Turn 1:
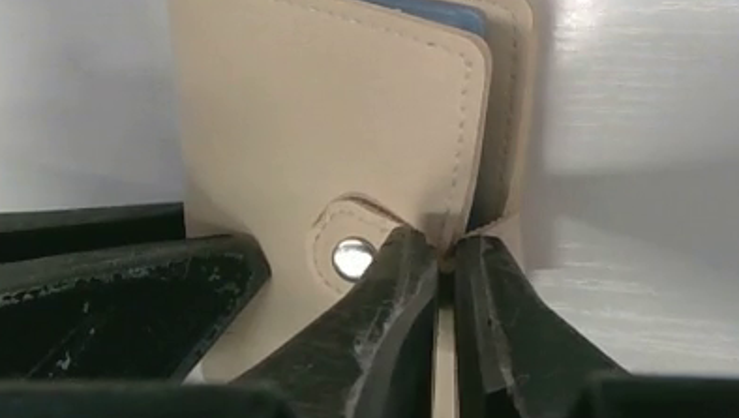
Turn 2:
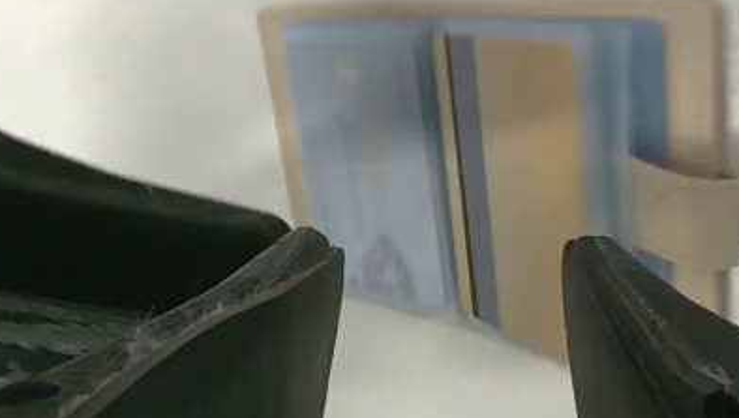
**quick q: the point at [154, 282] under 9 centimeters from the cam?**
No.

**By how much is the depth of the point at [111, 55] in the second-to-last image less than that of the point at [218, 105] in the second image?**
11.8 centimeters.

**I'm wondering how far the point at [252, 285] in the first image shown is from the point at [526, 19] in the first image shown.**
8.6 centimeters.

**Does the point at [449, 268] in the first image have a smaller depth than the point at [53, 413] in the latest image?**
No.

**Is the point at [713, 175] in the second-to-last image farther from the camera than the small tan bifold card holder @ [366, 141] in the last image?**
No.

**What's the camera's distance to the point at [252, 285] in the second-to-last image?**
18.6 centimeters.

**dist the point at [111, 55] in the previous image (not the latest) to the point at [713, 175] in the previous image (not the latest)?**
14.2 centimeters.

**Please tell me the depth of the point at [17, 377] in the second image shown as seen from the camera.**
14.2 centimeters.

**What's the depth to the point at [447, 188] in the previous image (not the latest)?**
15.0 centimeters.

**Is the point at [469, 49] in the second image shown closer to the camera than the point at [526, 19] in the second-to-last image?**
No.

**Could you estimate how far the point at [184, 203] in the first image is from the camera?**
19.2 centimeters.

